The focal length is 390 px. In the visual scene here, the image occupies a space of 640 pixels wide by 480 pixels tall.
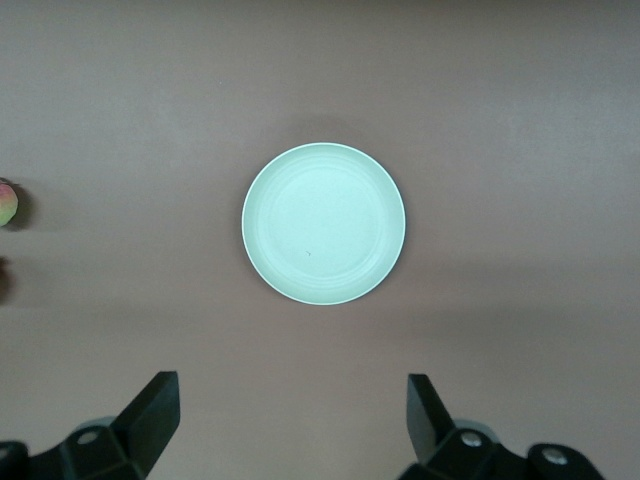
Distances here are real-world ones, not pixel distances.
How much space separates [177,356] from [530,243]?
1.810 feet

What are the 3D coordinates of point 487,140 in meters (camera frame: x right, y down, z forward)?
(0.231, -0.142, 0.541)

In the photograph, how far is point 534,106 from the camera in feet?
1.75

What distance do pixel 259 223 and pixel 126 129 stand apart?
0.23 meters

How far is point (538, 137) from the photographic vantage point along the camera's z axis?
538 mm

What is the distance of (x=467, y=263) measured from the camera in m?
0.56

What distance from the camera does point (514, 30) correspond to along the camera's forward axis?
52.0 centimetres

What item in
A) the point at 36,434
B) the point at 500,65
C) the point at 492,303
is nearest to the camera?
the point at 500,65

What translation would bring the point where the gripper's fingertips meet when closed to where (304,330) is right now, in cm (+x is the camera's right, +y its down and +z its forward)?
(-1.6, 7.3, 41.6)

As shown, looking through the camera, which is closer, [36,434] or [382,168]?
[382,168]

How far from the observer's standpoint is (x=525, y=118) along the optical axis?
0.54 m

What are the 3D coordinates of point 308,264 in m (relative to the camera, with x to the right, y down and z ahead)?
(-0.020, 0.033, 0.563)

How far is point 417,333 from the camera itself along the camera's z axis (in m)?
0.58

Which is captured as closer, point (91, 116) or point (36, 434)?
point (91, 116)

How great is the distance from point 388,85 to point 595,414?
0.58m

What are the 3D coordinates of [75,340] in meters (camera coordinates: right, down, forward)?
(-0.380, 0.152, 0.589)

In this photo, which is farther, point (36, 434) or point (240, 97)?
point (36, 434)

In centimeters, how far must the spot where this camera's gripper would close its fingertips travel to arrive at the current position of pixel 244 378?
46.4

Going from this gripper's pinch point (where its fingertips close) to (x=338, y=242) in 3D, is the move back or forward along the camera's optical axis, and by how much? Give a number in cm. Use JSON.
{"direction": "forward", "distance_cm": 39.7}

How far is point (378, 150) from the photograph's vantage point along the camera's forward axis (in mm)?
547

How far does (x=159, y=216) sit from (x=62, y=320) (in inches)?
8.85

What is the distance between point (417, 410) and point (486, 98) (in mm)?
515

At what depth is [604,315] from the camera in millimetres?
567

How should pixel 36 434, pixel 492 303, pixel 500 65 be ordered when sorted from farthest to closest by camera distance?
pixel 36 434, pixel 492 303, pixel 500 65

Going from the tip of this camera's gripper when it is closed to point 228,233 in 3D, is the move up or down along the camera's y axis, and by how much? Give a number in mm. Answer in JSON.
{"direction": "up", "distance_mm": 72}

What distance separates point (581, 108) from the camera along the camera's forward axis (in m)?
0.53

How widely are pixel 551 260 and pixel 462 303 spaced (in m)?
0.14
